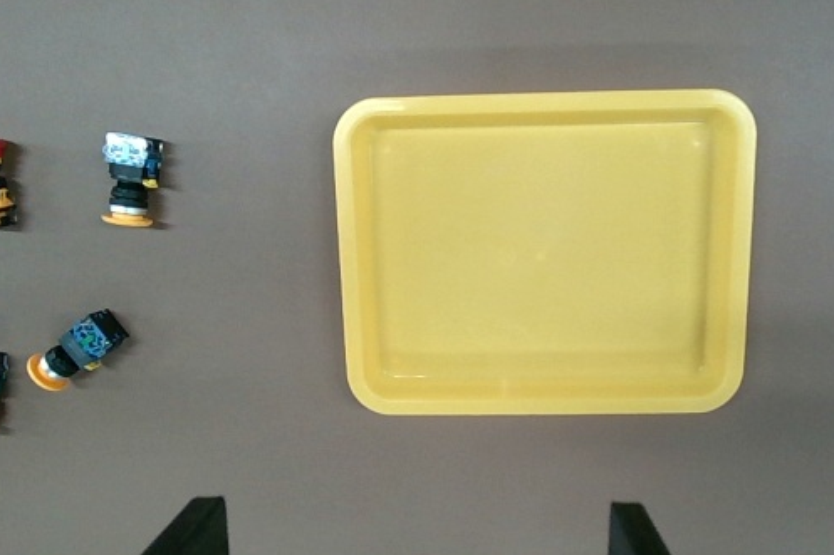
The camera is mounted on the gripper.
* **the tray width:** 33 centimetres.
